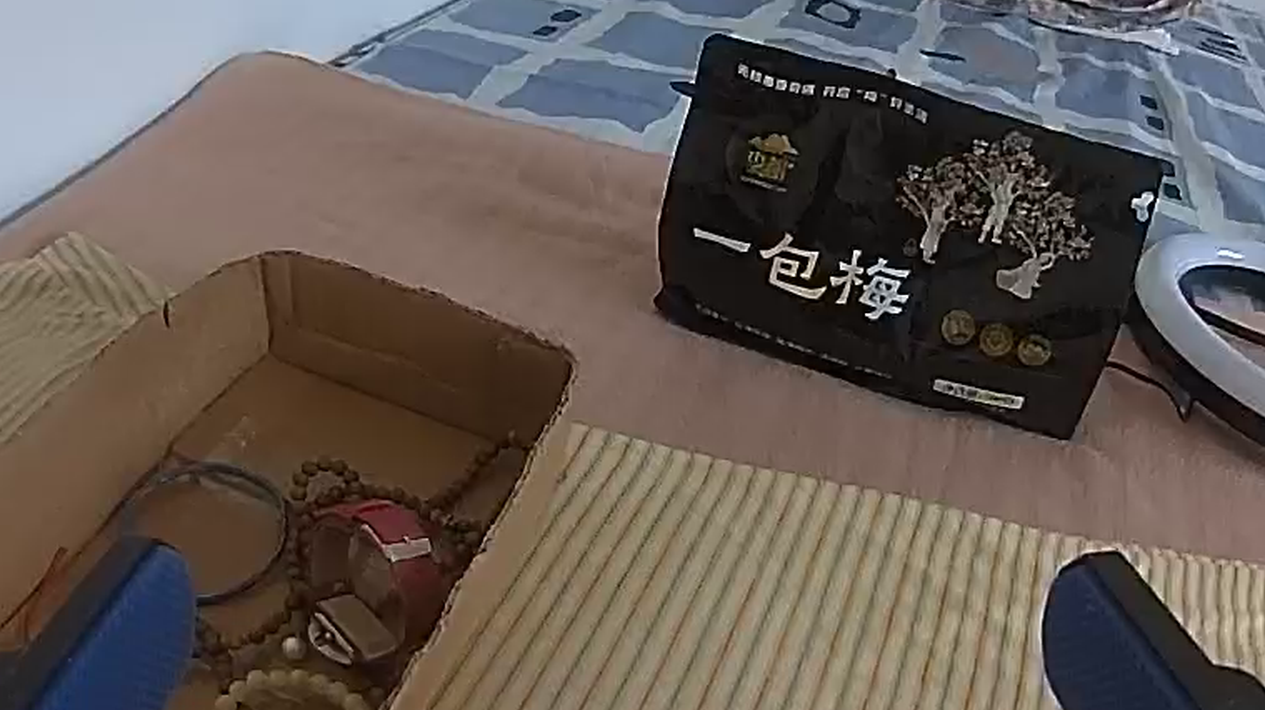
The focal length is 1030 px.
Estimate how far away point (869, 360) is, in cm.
50.3
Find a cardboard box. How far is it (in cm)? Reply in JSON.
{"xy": [290, 360], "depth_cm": 47.3}
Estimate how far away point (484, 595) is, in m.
0.350
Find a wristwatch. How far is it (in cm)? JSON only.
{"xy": [374, 579], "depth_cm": 32.4}
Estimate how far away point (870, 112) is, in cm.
48.3
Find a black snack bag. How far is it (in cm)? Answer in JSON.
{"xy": [902, 239], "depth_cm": 48.8}
